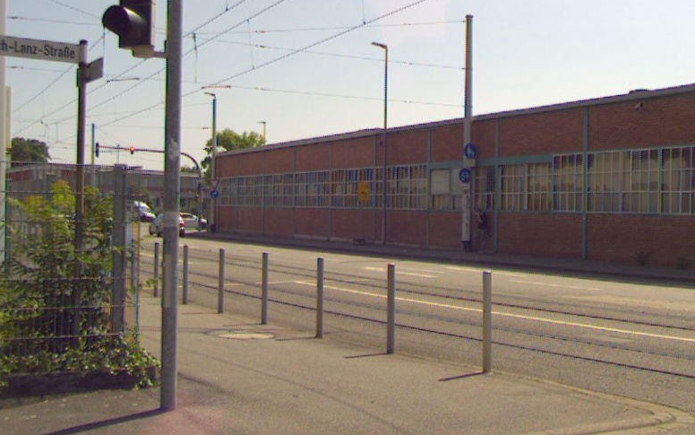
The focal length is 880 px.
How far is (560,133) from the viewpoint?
1224 inches

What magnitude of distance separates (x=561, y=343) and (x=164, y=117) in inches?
233

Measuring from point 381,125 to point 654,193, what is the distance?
1701 cm

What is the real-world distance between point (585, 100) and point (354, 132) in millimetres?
16951

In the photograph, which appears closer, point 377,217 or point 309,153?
point 377,217

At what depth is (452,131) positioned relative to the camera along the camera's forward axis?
37.3 m

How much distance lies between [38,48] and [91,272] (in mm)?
1830

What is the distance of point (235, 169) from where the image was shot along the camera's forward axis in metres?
60.9

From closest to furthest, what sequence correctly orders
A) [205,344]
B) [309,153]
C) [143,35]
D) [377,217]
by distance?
[143,35] → [205,344] → [377,217] → [309,153]

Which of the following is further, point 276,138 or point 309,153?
point 276,138

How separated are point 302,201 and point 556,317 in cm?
3936

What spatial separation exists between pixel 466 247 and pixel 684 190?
393 inches

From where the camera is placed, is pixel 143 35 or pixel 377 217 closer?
pixel 143 35

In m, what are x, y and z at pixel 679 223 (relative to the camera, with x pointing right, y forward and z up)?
(9.89, 26.44, -0.17)

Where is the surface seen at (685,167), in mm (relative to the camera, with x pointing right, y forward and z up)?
(10100, 26427, 1455)

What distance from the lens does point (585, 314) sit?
12649mm

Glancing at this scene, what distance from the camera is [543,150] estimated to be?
3192cm

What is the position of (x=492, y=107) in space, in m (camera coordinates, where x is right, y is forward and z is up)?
(5.67, 34.47, 4.16)

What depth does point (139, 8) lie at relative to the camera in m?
5.75

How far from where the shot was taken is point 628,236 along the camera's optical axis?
92.9 ft

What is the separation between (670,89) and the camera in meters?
26.7

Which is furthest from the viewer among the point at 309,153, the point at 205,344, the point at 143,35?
the point at 309,153

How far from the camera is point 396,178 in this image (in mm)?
41458
